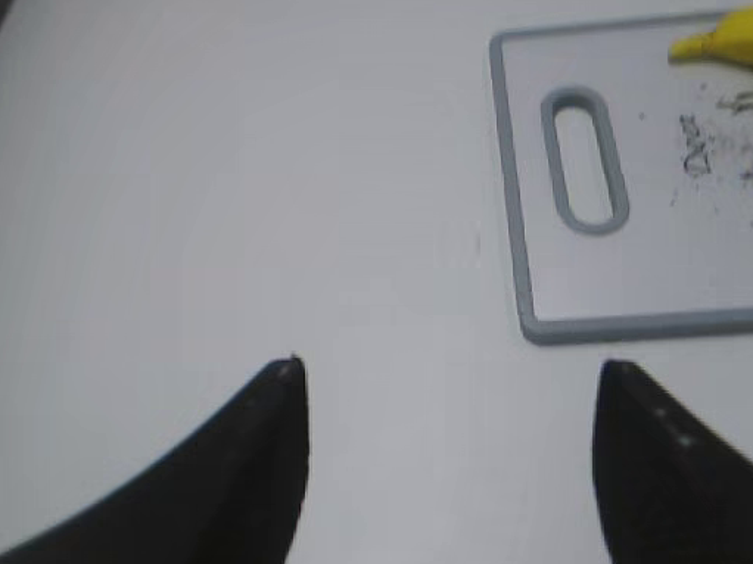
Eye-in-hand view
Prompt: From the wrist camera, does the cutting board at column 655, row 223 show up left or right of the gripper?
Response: right

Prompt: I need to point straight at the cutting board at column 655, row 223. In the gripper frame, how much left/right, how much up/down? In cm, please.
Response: right: 11.5 centimeters / down: 6.6 centimeters

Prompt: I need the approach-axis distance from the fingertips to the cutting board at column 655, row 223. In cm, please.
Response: about 27.1 centimeters

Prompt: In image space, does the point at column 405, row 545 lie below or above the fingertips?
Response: below

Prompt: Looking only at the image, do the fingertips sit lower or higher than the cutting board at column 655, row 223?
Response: lower

